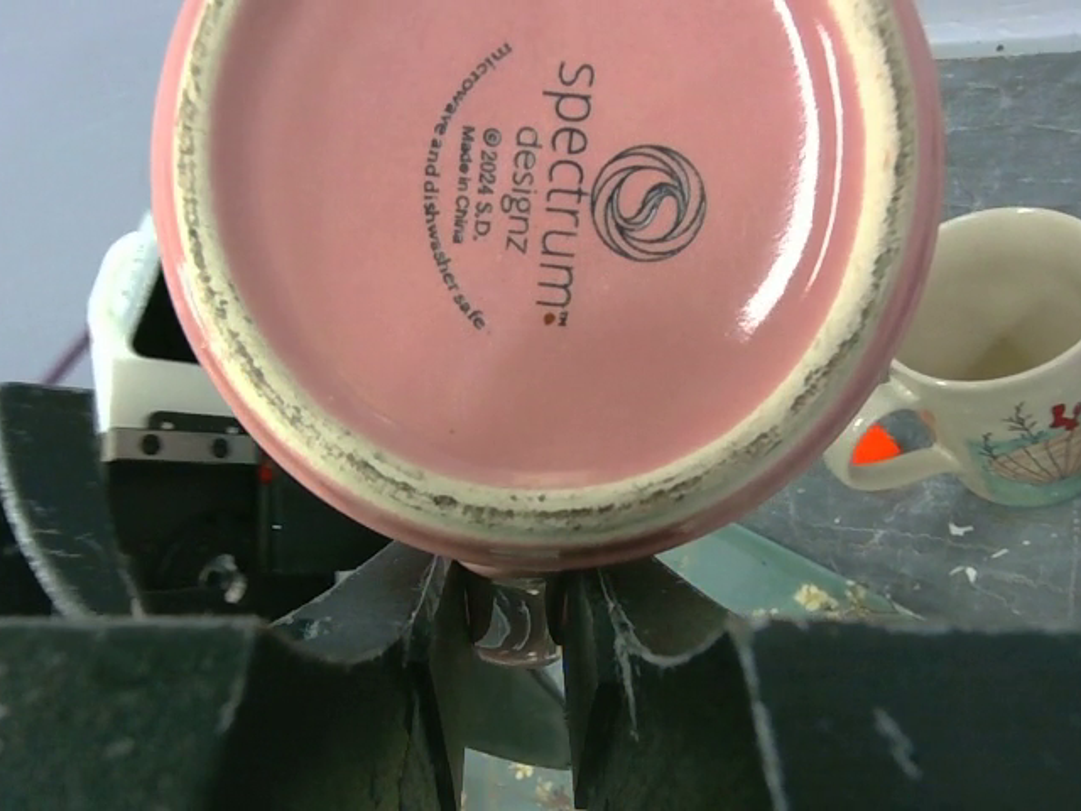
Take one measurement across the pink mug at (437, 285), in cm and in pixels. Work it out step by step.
Real size ≈ 7.6 cm
Edges: (169, 285), (921, 285)
Size in the image = 921 - 169 = 752 px
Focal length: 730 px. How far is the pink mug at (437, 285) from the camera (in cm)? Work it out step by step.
Distance = focal length × real size / size in the image = 730 × 7.6 / 752 = 7.4 cm
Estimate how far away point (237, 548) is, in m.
0.22
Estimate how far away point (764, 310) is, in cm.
7.4
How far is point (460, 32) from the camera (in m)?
0.07
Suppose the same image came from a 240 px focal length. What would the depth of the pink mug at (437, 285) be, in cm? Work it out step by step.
Distance = focal length × real size / size in the image = 240 × 7.6 / 752 = 2.4 cm
